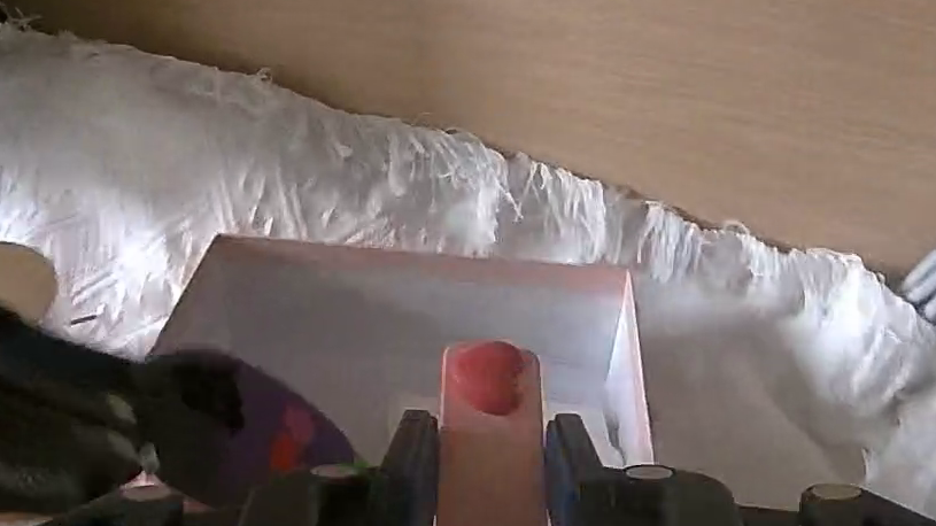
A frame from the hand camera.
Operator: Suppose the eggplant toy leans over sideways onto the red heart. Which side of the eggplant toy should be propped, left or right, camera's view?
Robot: Right.
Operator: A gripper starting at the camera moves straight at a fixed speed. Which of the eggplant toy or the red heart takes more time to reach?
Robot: The eggplant toy.
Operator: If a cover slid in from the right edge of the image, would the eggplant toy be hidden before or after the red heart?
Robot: After.
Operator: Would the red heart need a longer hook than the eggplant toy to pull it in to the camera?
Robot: No.
